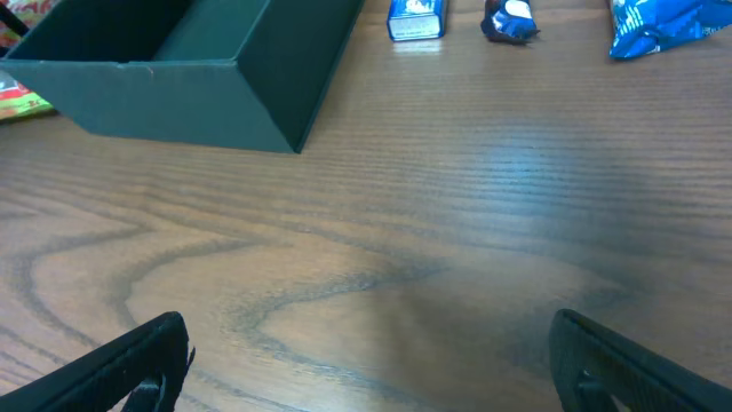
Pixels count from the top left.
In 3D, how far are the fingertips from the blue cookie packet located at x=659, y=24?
~23 cm
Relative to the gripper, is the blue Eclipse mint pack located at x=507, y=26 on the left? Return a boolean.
false
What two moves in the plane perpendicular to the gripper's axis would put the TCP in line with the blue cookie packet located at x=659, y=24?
right by 16 cm and up by 8 cm
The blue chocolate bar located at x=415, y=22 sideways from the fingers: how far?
right by 4 cm
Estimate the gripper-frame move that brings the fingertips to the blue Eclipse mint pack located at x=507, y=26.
right by 9 cm, up by 8 cm and forward by 19 cm
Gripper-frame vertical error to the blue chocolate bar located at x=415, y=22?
up by 8 cm
